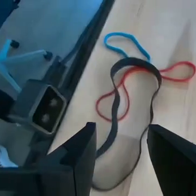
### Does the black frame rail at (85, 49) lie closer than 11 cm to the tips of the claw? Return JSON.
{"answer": false}

